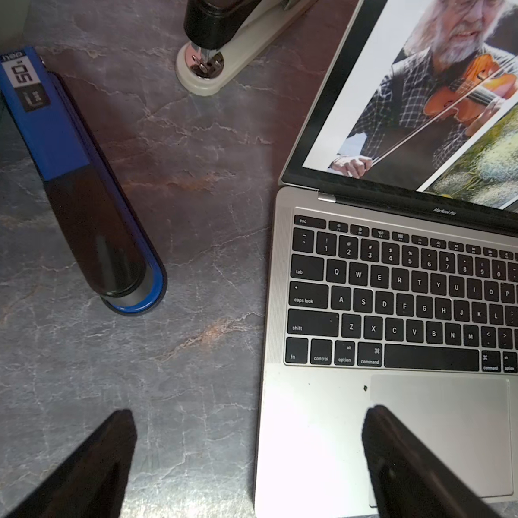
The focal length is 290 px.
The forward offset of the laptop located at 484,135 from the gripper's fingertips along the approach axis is 13.7 cm.
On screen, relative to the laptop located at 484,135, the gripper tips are lower.
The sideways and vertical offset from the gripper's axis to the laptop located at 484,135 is 15.1 cm right and 6.9 cm up.
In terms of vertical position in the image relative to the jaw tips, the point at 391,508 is further down.
